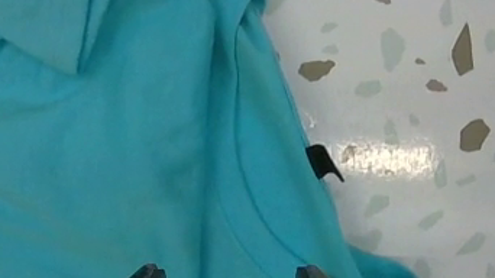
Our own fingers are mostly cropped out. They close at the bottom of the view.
<question>Left or right of the gripper: the cloth near (64,119)?</question>
<answer>Left</answer>
<question>Determine if the end effector, advanced 9.2 inches along its pointing direction, would still be short of the cloth near (64,119). Return a boolean.</question>
<answer>False</answer>
